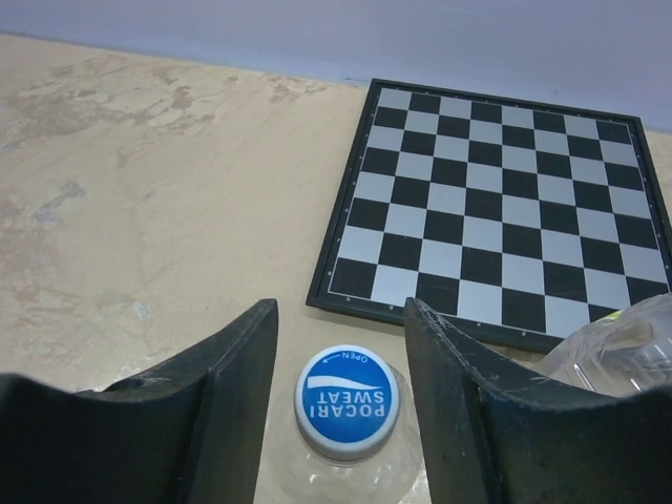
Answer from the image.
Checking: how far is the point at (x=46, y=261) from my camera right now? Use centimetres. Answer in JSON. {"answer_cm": 37.9}
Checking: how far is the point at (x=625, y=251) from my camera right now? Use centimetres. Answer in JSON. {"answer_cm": 36.9}
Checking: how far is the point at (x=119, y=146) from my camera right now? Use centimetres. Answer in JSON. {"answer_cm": 46.4}
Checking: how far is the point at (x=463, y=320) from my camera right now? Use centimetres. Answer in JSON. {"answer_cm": 32.9}
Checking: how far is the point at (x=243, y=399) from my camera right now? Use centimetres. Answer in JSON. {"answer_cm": 9.6}
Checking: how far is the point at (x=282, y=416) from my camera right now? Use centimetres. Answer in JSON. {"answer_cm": 30.7}
